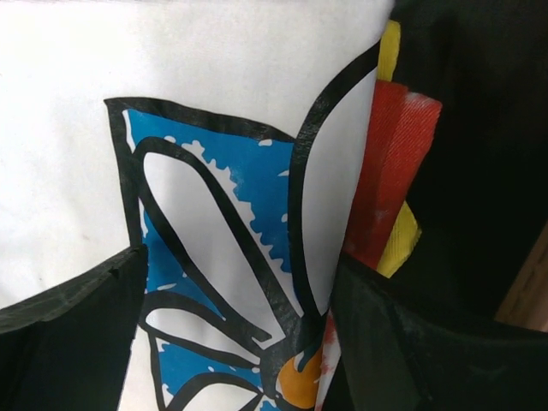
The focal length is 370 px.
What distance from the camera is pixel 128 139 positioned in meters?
0.13

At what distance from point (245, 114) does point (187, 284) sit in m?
0.07

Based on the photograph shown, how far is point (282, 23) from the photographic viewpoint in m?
0.10

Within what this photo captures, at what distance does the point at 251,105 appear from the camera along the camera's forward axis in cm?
10.9

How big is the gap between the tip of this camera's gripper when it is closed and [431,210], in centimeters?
7.9

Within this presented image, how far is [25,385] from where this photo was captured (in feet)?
0.20

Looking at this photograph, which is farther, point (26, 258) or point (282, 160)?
point (26, 258)

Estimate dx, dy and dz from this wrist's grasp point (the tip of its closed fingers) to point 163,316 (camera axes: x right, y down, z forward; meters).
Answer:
(-0.032, 0.030, 0.010)

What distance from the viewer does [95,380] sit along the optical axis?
0.311ft

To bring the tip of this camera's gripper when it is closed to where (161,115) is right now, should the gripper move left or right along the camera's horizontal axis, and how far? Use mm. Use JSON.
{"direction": "left", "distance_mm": 22}

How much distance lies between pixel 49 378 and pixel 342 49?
0.335 feet

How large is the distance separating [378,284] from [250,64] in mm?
71

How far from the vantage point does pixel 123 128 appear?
0.13 m

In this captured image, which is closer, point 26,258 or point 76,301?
point 76,301

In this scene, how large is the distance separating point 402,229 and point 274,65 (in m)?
0.08

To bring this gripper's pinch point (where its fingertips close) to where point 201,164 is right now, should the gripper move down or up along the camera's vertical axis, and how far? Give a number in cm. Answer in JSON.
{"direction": "up", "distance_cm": 3.3}

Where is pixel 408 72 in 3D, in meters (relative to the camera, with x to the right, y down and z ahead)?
(0.048, -0.048, 0.139)

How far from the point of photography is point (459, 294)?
0.15 metres

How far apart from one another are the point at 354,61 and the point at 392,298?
0.200 feet

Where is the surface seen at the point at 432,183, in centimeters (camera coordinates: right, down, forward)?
(6.0, -0.8, 14.7)

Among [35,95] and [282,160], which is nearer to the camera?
[282,160]

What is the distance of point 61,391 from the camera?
0.08m

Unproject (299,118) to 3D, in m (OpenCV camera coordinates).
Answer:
(0.007, -0.024, 0.105)

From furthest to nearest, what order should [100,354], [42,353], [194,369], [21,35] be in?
[194,369] → [21,35] → [100,354] → [42,353]

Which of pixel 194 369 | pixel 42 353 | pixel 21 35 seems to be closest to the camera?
pixel 42 353

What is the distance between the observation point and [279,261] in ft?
0.40

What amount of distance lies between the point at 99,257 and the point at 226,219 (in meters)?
0.07
